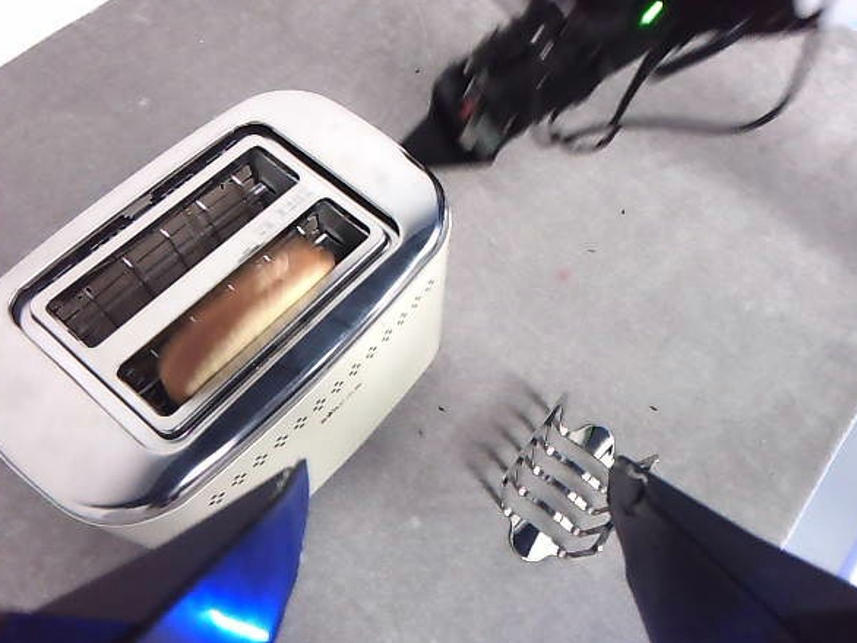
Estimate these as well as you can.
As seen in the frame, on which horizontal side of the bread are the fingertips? right
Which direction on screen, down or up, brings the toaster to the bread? up
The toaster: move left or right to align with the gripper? right
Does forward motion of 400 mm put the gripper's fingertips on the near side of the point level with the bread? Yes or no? no
